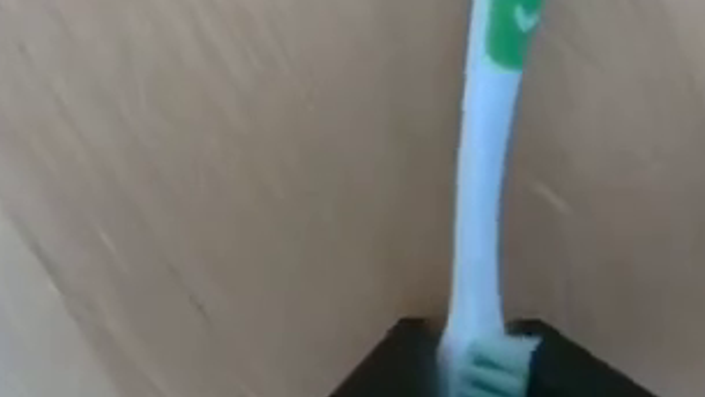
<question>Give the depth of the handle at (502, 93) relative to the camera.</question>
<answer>3.7 in</answer>
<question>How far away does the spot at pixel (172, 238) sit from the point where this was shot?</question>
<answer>4.1 in</answer>
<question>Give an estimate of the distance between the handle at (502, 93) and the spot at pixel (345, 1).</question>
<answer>0.9 in</answer>
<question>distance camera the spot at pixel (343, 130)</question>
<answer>3.9 in</answer>
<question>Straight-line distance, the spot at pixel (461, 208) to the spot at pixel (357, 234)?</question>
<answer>0.6 in</answer>
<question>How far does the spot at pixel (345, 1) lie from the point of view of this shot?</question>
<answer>3.8 in</answer>
